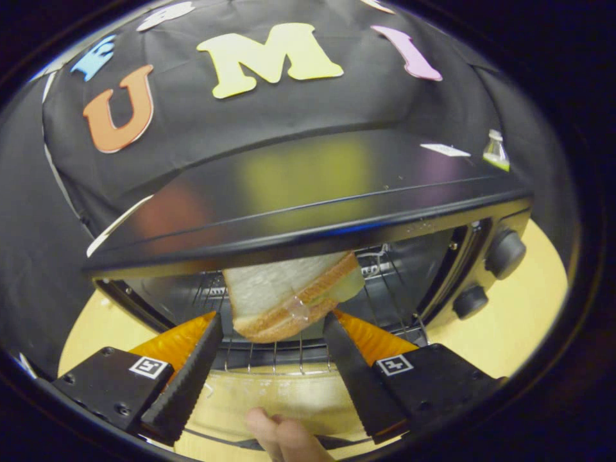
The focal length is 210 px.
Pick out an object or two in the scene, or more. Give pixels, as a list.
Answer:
- wire rack [274, 356]
- small bottle [495, 151]
- pale wooden table [524, 333]
- black toaster oven [306, 192]

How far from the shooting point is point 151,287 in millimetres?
132

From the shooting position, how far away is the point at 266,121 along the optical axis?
1.326ft

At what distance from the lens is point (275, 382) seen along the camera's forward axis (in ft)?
0.482

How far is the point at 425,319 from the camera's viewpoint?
16.0 centimetres

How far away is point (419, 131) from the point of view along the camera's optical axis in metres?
0.449

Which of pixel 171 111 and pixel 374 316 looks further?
pixel 171 111

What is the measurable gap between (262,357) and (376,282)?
159 millimetres

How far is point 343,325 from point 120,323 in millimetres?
367

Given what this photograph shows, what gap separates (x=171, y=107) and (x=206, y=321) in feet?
1.809

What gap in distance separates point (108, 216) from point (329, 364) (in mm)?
739

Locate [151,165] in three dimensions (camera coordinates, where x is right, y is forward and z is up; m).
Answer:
(-0.394, 0.393, 0.204)

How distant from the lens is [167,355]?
0.067 metres

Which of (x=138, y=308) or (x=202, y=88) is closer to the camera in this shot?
(x=138, y=308)

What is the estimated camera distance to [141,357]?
5.2 cm

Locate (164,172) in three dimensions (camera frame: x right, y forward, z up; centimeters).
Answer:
(-35.6, 41.1, 17.8)

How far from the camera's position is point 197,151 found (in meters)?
0.407

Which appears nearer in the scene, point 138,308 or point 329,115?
point 138,308
